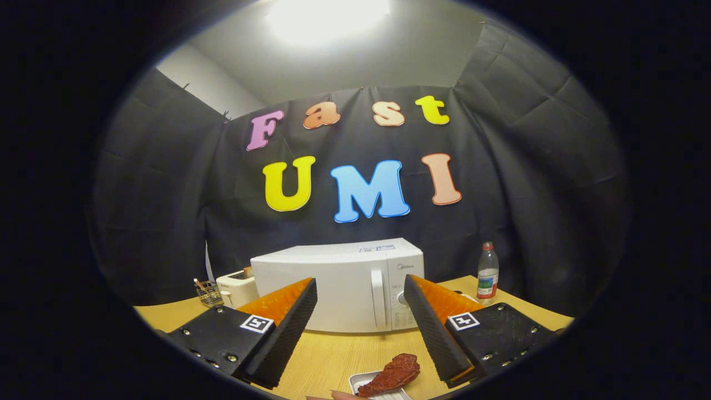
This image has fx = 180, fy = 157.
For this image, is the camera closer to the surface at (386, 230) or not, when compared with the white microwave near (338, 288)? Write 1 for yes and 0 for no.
0

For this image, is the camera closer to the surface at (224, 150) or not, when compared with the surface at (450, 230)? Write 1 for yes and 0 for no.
0

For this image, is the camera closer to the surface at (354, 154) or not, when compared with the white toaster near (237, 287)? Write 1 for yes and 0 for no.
0

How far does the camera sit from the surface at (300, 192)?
33.3 inches

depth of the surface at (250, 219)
32.6 inches

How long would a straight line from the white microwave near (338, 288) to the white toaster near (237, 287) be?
11.3 inches

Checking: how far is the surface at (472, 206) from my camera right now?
30.5 inches

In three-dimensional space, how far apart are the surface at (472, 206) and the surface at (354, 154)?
25.9 inches

